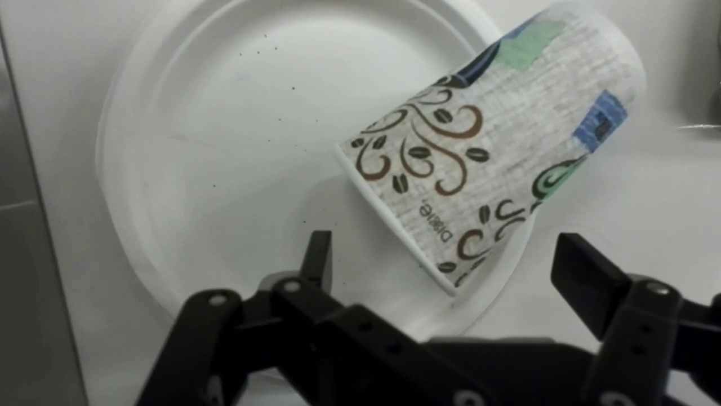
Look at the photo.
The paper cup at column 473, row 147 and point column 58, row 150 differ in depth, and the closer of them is the paper cup at column 473, row 147.
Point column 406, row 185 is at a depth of 15.0 centimetres.
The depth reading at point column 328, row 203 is 22.9 centimetres.
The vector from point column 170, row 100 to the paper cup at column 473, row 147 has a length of 14.6 centimetres.
